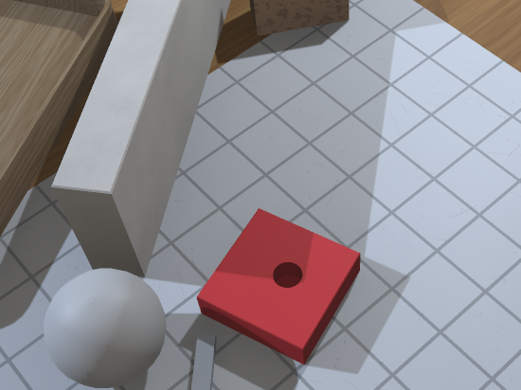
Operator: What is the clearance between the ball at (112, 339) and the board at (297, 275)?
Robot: 1.9 centimeters
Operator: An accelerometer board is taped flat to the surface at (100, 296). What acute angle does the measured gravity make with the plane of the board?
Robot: 81°
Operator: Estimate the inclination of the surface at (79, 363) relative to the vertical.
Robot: 28°
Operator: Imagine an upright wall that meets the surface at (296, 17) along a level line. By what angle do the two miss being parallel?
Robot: 0°
